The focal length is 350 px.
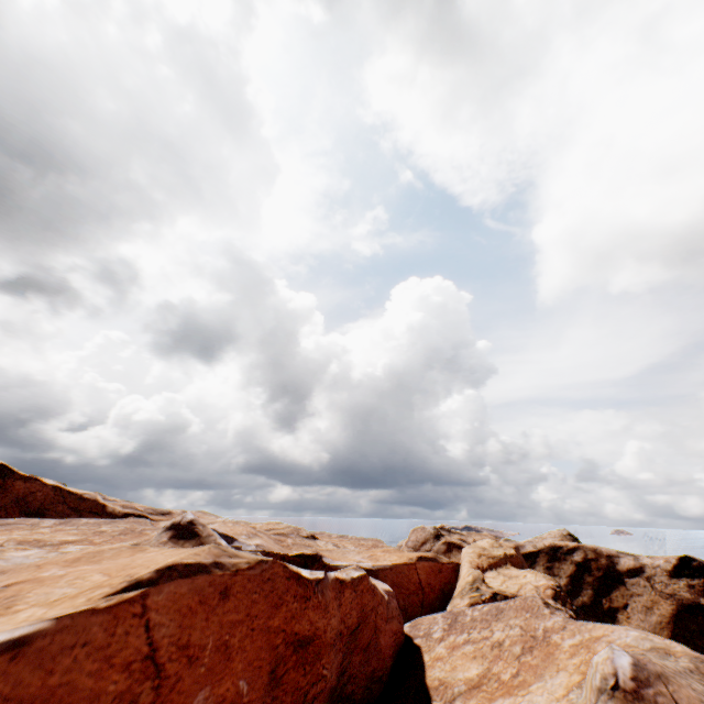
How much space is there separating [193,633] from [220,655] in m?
1.29

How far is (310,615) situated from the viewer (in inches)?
549

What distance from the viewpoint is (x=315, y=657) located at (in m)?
14.1

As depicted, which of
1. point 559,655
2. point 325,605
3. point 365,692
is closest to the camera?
point 325,605

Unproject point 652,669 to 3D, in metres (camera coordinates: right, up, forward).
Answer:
(10.72, -11.30, 12.54)

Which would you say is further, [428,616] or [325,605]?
[428,616]

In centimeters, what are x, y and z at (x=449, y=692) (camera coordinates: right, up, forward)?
(490, -1712, 1770)

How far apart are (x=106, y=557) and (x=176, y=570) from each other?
482 centimetres

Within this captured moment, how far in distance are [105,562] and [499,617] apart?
2147cm

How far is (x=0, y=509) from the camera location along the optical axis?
128ft

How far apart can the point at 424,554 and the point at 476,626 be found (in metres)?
15.1

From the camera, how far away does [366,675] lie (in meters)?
19.0

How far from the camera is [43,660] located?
6992mm

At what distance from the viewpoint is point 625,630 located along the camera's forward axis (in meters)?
16.6

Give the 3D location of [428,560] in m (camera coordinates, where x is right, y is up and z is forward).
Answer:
(7.74, -21.10, 35.62)

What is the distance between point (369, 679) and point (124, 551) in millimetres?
15059

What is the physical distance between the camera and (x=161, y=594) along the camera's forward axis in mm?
9234

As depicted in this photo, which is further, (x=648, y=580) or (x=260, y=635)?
(x=648, y=580)

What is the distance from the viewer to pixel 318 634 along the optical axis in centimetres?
1433

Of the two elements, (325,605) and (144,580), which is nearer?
(144,580)

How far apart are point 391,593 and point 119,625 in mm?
19665

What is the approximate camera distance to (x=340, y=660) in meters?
16.7

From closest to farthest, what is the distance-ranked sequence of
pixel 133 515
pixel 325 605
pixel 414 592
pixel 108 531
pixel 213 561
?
pixel 213 561
pixel 325 605
pixel 108 531
pixel 414 592
pixel 133 515
